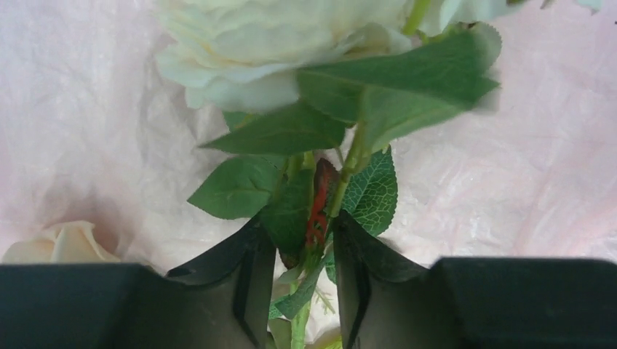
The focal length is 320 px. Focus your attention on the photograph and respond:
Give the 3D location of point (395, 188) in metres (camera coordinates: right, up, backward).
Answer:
(0.041, -0.006, -0.148)

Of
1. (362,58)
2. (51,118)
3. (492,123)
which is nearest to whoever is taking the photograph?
(362,58)

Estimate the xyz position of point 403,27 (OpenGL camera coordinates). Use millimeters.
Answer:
(29, 46, -97)

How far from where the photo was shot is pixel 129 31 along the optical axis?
0.105m

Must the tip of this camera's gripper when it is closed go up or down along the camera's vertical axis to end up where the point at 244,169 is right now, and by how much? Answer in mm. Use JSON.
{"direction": "up", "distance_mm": 21}

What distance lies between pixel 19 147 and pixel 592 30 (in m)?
0.233

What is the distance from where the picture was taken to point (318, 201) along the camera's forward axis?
0.401ft

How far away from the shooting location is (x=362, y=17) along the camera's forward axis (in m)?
0.092

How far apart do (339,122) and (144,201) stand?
9.4cm

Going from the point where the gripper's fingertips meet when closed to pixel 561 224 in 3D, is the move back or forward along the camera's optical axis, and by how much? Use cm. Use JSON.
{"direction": "forward", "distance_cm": 2.7}

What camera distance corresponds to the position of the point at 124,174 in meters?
0.130

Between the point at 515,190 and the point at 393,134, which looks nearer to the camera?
the point at 393,134

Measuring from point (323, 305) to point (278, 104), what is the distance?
0.413 feet

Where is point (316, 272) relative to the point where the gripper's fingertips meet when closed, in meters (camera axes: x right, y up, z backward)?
(0.006, -0.024, 0.012)

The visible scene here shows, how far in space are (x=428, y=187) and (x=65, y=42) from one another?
0.507 feet

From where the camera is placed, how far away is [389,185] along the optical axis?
147mm

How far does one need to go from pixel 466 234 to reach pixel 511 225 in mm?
27

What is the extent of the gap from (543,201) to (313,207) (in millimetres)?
133

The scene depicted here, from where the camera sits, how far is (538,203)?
168 millimetres

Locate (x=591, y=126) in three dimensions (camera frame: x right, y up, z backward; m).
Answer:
(0.138, 0.024, -0.151)

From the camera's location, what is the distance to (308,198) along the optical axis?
0.390 ft

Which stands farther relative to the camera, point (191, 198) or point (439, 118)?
point (191, 198)

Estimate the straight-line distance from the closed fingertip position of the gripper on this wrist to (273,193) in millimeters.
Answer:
31

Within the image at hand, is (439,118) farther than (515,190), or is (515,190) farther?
(515,190)

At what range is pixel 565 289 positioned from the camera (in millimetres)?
32

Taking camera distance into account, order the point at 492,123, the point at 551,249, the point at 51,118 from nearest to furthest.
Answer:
the point at 51,118 → the point at 492,123 → the point at 551,249

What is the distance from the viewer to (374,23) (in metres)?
0.093
